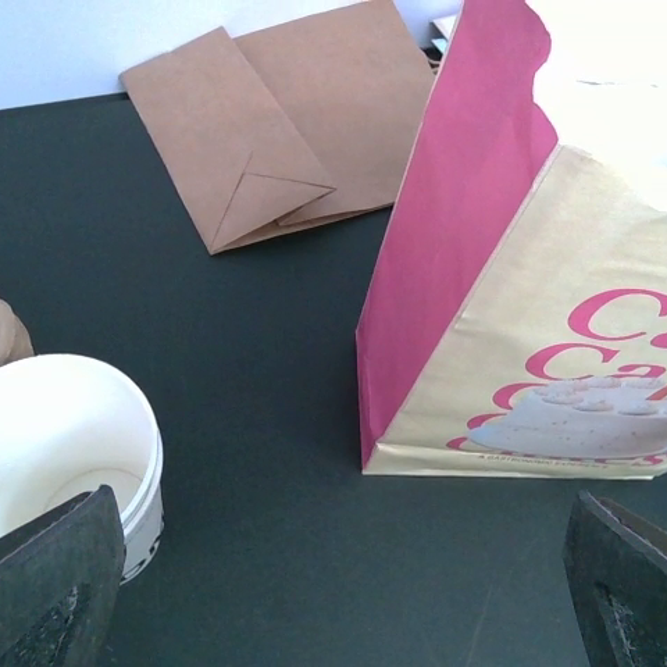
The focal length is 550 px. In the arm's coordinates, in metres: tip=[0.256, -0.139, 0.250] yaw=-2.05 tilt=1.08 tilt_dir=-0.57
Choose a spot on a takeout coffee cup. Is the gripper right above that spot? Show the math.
Takeout coffee cup: at (52, 427)
Spot straight below the gripper: (276, 660)
Offset right in the picture ≈ -0.119 m
Offset up in the picture ≈ 0.087 m
Picture right, in the arm's axes = (cos(yaw), sin(yaw)) = (cos(-2.05), sin(-2.05)) = (-0.461, -0.887)
Picture up, in the arm's axes = (-sin(yaw), cos(yaw)) = (0.887, -0.461)
Move = offset right × picture right + offset up × picture up = -0.119 × (-0.461, -0.887) + 0.087 × (0.887, -0.461) = (0.132, 0.065) m
Goal = tip + move = (0.256, -0.139) + (0.132, 0.065) = (0.388, -0.074) m
Length of the move = √(0.132² + 0.065²) = 0.147 m
Lined up (within 0.02 m)? 0.147 ≥ 0.02, so no
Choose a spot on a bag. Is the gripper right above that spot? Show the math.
Bag: at (567, 270)
Spot straight below the gripper: (276, 660)
Offset right in the picture ≈ 0.068 m
Offset up in the picture ≈ 0.082 m
Picture right, in the arm's axes = (cos(yaw), sin(yaw)) = (cos(-2.05), sin(-2.05)) = (-0.461, -0.887)
Picture up, in the arm's axes = (-sin(yaw), cos(yaw)) = (0.887, -0.461)
Move = offset right × picture right + offset up × picture up = 0.068 × (-0.461, -0.887) + 0.082 × (0.887, -0.461) = (0.041, -0.098) m
Goal = tip + move = (0.256, -0.139) + (0.041, -0.098) = (0.297, -0.237) m
Length of the move = √(0.041² + (-0.098)²) = 0.106 m
Lined up (within 0.02 m)? 0.106 ≥ 0.02, so no
